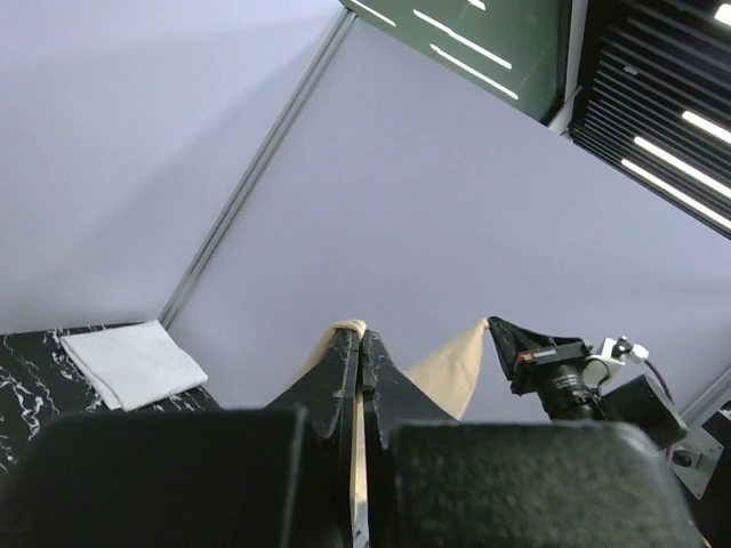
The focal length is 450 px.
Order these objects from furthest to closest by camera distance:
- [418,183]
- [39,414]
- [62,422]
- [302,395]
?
[418,183], [39,414], [302,395], [62,422]

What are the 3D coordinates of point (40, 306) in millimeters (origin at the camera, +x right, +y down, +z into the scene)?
(-669, 58, 901)

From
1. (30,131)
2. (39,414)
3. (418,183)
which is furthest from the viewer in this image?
(418,183)

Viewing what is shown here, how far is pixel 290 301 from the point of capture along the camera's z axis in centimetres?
109.7

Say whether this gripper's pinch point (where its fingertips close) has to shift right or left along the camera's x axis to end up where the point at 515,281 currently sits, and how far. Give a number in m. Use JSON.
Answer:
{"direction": "right", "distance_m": 0.308}

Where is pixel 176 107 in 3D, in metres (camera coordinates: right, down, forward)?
(-0.366, -0.327, 0.847)

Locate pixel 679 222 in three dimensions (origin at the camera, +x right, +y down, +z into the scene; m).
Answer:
(0.579, -0.104, 0.818)

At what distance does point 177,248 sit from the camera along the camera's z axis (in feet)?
3.619

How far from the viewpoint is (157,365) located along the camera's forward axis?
1029 mm

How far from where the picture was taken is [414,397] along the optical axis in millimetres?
86

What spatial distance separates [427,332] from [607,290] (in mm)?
368

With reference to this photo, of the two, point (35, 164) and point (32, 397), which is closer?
point (35, 164)

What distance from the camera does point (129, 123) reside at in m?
0.795

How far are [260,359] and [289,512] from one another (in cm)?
113.5

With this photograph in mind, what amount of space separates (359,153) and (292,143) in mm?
181

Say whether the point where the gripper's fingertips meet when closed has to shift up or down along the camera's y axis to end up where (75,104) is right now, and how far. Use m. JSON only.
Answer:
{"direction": "up", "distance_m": 0.298}

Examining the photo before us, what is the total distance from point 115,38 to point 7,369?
0.625 metres

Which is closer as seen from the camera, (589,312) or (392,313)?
(589,312)

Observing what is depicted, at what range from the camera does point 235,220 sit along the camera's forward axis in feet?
3.800

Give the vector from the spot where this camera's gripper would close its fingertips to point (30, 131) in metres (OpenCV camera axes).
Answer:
(-0.518, -0.245, 0.530)

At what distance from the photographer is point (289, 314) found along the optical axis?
1.097m

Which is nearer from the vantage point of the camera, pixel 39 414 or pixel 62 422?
pixel 62 422

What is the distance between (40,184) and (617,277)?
1.052 m

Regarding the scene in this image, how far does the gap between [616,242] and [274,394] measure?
2.736ft

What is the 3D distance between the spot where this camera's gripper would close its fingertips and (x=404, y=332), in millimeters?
860

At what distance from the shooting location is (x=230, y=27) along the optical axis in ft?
2.707

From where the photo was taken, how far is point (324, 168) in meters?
1.069
